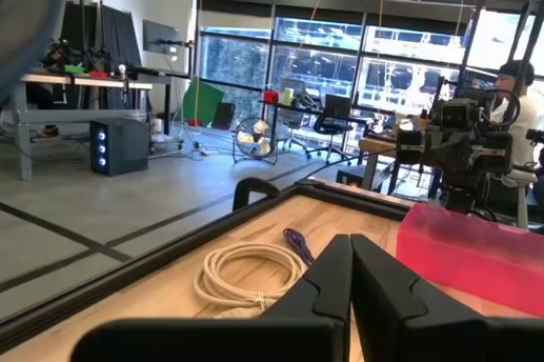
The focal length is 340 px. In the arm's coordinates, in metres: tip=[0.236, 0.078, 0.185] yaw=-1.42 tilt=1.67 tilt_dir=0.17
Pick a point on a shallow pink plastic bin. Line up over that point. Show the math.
Shallow pink plastic bin: pixel (482, 257)
Where the gripper would land: below the picture
Offset right in the picture ~ 0.236 m
Offset up in the picture ~ 0.344 m
Picture right, in the arm's axes = (cos(yaw), sin(yaw)) = (cos(-1.42), sin(-1.42)) = (0.150, -0.989)
Picture up, in the arm's axes = (-sin(yaw), cos(yaw)) = (0.989, 0.150)
Move = offset right * picture right + offset up * picture up = 0.236 * (0.150, -0.989) + 0.344 * (0.989, 0.150) = (0.376, -0.182) m
Goal = tip + move = (0.236, 0.078) + (0.376, -0.182) = (0.612, -0.104) m
Length of the move = sqrt(0.376**2 + (-0.182)**2) = 0.418 m
Already lined up (within 0.02 m)? 0.418 >= 0.02, so no
